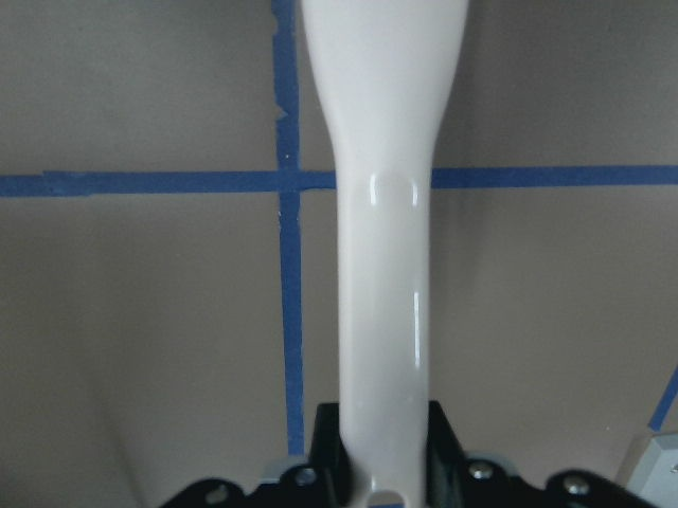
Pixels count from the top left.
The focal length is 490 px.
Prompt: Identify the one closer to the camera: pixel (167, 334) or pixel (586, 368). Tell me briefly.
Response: Pixel (167, 334), it seems.

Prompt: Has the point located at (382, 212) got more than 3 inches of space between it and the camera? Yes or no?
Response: Yes.

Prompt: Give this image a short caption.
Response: Glossy white handle above taped surface

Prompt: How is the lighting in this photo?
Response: The lighting is dim, with a few bright reflections on shiny surfaces.

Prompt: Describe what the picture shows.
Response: A smooth, glossy white handle-like object extends down the middle of the view to dark gripper parts at the bottom edge, above a grayish-brown surface marked with crossing lines of blue tape.

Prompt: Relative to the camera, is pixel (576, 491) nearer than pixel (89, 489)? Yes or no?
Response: Yes.

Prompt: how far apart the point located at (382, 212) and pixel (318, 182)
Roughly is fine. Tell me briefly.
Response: Somewhere around 4 inches.

